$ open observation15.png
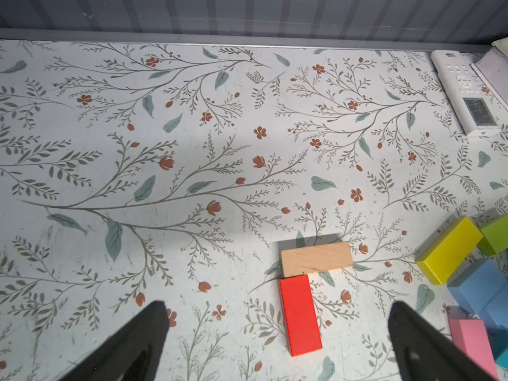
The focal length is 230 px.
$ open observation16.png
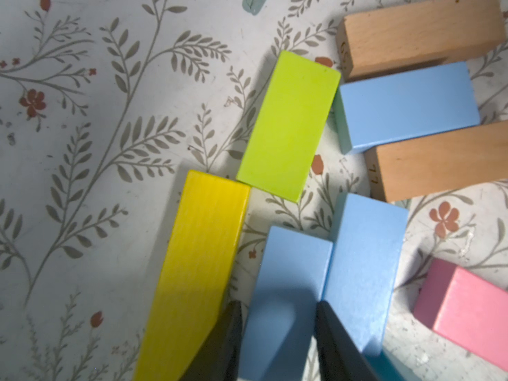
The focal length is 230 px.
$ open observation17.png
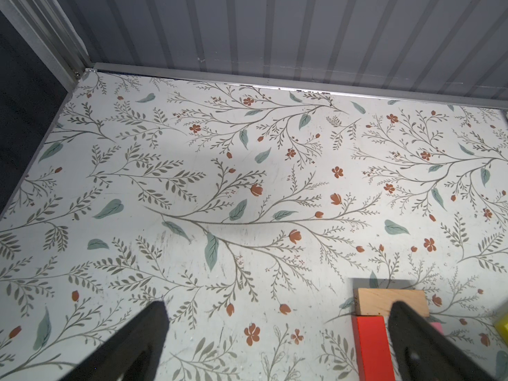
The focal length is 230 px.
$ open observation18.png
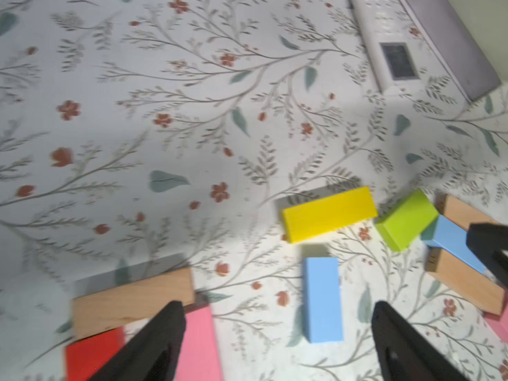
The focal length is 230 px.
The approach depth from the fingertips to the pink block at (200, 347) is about 34 millimeters.
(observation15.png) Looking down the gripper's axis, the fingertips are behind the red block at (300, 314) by 78 millimeters.
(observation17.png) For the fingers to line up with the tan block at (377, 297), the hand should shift 107 millimeters right.
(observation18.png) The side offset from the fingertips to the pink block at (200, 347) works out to 53 millimeters left.
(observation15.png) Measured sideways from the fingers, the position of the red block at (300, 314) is 22 millimeters right.
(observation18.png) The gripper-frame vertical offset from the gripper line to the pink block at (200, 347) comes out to 84 millimeters down.
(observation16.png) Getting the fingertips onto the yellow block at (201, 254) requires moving 33 millimeters left, 15 millimeters up and 15 millimeters forward.
